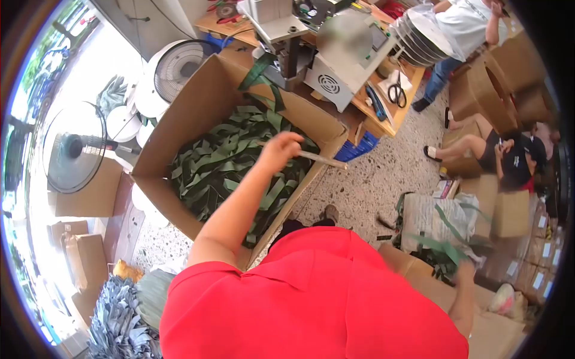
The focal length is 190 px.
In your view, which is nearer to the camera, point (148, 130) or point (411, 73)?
point (411, 73)

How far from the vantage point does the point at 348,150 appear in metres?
0.921

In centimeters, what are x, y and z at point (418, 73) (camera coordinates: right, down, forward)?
(64.6, -54.9, 61.2)

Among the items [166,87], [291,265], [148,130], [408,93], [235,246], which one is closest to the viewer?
[291,265]

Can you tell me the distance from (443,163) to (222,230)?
6.176 feet

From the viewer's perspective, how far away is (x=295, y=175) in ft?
2.913

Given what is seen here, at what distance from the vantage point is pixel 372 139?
72.3 centimetres

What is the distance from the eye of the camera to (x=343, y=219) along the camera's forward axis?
1333 mm

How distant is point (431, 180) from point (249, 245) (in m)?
1.689

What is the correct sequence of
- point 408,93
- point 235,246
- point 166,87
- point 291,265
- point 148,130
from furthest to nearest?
1. point 148,130
2. point 166,87
3. point 408,93
4. point 235,246
5. point 291,265

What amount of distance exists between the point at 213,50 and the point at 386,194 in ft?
5.215

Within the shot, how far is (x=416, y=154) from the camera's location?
1390 mm

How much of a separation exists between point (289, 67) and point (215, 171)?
52.2 cm

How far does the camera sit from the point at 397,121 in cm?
58.9

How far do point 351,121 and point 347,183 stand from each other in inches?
28.28

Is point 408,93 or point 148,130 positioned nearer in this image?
point 408,93

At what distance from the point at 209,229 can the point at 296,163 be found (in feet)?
2.049

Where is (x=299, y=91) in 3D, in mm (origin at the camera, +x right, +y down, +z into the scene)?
(44, -334, 606)

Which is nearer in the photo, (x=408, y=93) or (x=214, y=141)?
(x=408, y=93)

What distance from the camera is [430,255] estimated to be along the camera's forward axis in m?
1.041

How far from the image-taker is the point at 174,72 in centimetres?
68.6

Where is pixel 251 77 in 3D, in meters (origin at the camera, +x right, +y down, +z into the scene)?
(-0.133, -0.394, 0.591)

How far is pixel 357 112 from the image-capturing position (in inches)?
27.22
